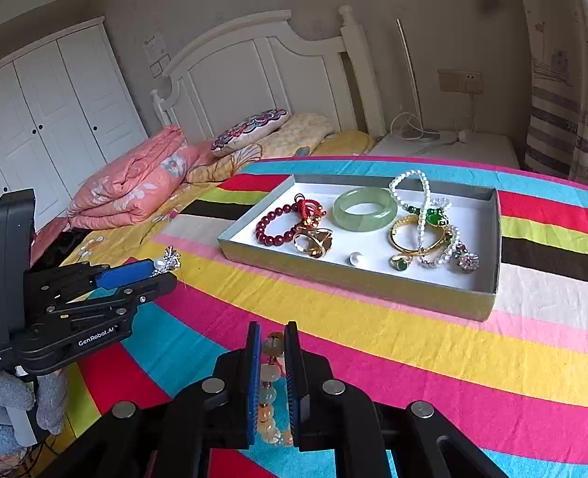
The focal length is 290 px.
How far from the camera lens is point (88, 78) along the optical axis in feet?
5.19

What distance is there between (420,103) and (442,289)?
3.426 feet

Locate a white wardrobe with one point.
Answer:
(28,141)

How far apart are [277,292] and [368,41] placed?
1.11m

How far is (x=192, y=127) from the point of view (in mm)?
1734

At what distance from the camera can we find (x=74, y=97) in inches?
60.64

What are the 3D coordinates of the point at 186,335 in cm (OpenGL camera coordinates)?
(-10.6, -9.4, -25.5)

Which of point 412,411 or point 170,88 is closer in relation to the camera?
point 412,411

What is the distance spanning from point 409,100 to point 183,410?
3.977ft

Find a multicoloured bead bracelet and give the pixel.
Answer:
(268,389)

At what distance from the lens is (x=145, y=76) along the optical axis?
1.71 metres

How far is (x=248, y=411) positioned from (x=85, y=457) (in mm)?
47

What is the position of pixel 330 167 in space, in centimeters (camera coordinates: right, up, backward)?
(6.6, 12.8, -50.0)

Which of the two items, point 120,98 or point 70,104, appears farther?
point 120,98

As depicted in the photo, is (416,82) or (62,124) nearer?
(416,82)

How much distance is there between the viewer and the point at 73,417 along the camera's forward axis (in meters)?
0.19

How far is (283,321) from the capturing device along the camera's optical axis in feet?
0.79

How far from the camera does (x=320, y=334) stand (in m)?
0.22

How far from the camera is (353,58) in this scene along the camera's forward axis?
95.8 cm
